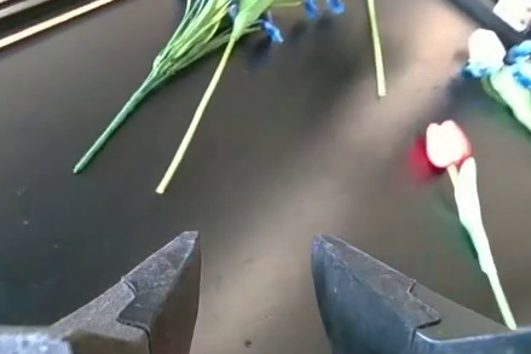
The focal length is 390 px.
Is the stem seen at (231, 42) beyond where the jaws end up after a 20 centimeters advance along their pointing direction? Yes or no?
Yes
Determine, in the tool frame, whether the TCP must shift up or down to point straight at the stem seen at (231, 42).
Up
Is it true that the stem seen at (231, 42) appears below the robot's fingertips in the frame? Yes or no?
No
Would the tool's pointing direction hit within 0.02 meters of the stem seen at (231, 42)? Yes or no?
No
